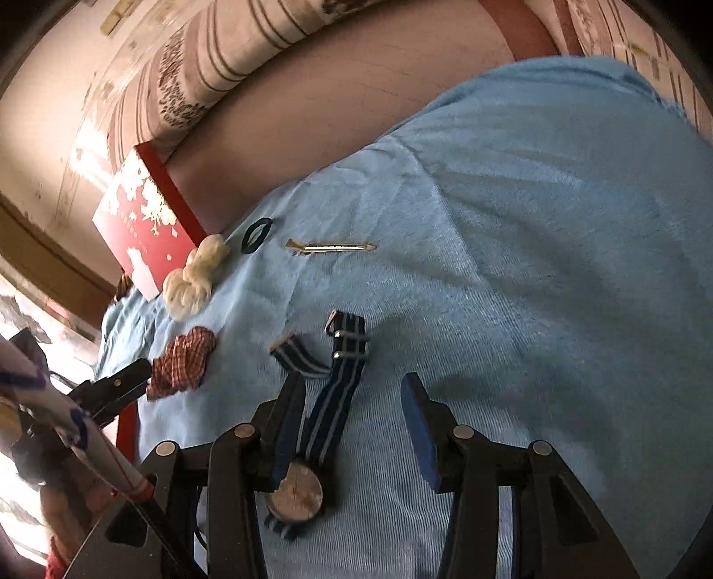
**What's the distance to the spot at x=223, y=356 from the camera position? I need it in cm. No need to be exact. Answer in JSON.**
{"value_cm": 21}

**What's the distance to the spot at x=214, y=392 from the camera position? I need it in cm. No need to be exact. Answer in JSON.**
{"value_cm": 19}

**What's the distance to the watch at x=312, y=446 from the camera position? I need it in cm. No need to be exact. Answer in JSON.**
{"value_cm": 14}

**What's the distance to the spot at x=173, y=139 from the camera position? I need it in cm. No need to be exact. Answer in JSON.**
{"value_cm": 31}

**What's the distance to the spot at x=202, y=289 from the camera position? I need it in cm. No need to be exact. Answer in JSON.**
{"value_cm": 29}

